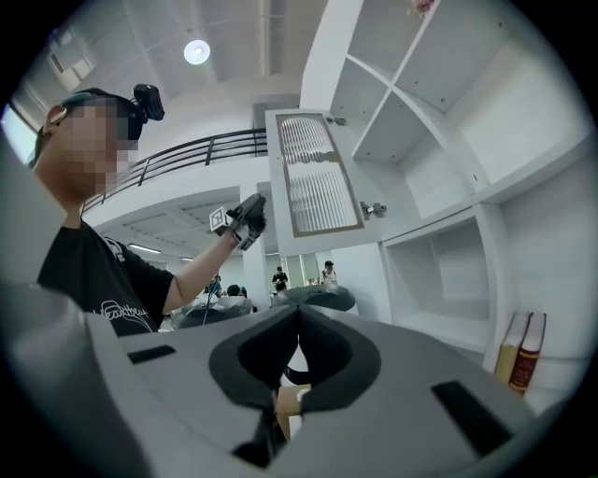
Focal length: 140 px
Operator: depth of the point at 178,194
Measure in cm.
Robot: Roughly 160.8cm.
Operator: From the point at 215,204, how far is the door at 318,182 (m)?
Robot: Roughly 2.665m.
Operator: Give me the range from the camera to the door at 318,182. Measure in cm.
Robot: Roughly 42.0cm.
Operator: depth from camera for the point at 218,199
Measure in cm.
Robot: Roughly 231.1cm.
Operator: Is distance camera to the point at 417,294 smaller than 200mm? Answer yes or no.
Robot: No.
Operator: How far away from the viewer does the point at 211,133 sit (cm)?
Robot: Roughly 228.3cm.
